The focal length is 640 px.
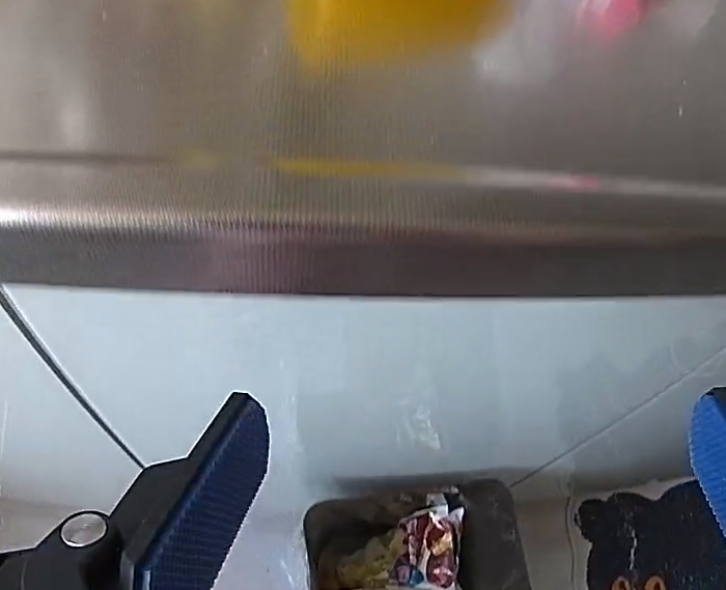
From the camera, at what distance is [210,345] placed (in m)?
0.29

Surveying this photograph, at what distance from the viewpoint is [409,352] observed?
0.30 meters

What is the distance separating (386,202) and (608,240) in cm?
6.5

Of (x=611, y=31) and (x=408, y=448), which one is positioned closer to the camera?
(x=611, y=31)

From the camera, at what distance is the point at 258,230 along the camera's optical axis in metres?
0.16

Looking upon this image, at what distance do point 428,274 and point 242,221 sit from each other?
5.5cm

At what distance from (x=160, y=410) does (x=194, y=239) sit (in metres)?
0.25

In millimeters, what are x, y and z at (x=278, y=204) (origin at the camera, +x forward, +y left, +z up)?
(162, 22, 23)

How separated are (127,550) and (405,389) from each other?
0.937 feet

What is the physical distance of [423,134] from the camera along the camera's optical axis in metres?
0.18

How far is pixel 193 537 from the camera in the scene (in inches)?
3.31

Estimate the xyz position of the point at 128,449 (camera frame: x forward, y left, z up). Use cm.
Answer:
(47.6, 19.0, -12.4)

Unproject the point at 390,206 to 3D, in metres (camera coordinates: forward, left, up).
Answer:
(0.166, -0.007, 0.023)

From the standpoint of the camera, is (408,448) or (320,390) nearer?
(320,390)

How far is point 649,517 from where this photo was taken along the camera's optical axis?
948 mm

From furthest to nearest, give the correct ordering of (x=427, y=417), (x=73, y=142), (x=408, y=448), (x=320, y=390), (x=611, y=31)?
(x=408, y=448) > (x=427, y=417) > (x=320, y=390) > (x=611, y=31) > (x=73, y=142)

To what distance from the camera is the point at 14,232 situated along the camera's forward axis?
0.502 ft

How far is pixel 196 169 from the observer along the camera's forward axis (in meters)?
0.16

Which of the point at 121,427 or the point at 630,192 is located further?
the point at 121,427

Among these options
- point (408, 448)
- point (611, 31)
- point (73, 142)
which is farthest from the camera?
point (408, 448)

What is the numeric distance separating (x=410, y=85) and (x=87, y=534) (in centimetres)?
15.6

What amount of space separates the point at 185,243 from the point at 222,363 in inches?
6.23

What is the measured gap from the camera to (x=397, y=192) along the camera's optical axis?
0.17 meters
